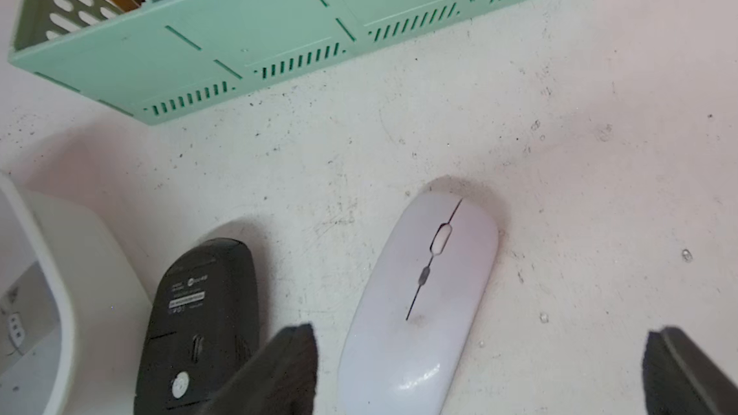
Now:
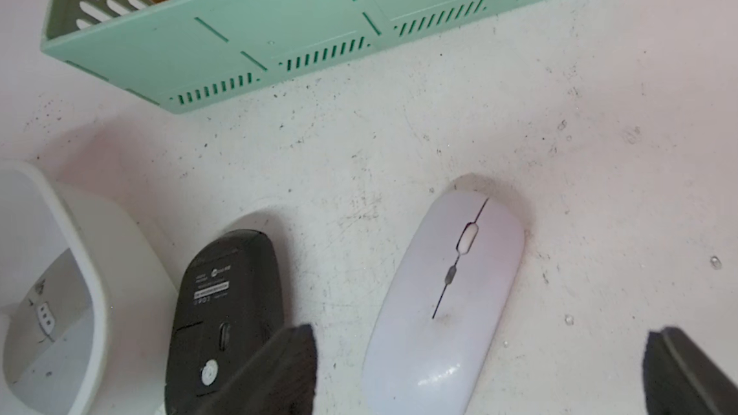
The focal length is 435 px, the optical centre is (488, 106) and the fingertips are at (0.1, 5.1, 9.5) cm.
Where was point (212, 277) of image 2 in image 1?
[188, 286]
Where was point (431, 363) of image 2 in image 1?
[406, 366]
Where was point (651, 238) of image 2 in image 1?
[624, 233]
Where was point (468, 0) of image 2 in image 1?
[441, 5]
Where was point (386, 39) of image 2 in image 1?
[361, 45]
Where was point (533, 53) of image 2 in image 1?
[506, 56]
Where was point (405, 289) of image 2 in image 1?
[380, 292]
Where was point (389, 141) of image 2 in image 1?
[364, 146]
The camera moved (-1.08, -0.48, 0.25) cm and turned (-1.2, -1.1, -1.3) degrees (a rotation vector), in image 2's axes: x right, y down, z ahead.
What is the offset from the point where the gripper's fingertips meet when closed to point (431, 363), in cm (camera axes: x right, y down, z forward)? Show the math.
Match in image 1: (406, 366)
Lens distortion: small
With the camera's turn undone = (406, 366) rotated by (1.2, 1.1, 1.3) degrees = (410, 351)
Shift in x = 410 − 431 = -21 px
Pixels from centre = 410 − 488 = -78 px
Depth = (focal length × move right − pixels from centre × move ahead) / shift = (435 × (-1.08) − (-78) × 0.25) / (-21) = (-469.8 − (-19.5)) / (-21) = -450.3 / (-21) = 21.4 cm
Right of the camera ≈ -2.8 cm
Down from the camera ≈ 11.8 cm
Offset = (right, down, depth) − fingertips = (-2.8, 11.8, 21.4) − (0.1, 5.1, 9.5) = (-2.9, 6.7, 11.9) cm
Is that point where the fingertips would close? no
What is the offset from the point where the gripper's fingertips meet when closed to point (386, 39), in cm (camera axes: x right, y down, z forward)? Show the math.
Match in image 1: (361, 45)
Lens distortion: small
With the camera's turn undone = (361, 45) rotated by (1.2, 1.1, 1.3) degrees = (371, 33)
Shift in x = 371 − 386 = -15 px
Pixels from centre = 371 − 488 = -117 px
Depth = (focal length × move right − pixels from centre × move ahead) / shift = (435 × (-1.08) − (-117) × 0.25) / (-15) = (-469.8 − (-29.25)) / (-15) = -440.55 / (-15) = 29.4 cm
Right of the camera ≈ -6.9 cm
Down from the camera ≈ -4.2 cm
Offset = (right, down, depth) − fingertips = (-6.9, -4.2, 29.4) − (0.1, 5.1, 9.5) = (-7.0, -9.3, 19.9) cm
Is that point where the fingertips would close? no
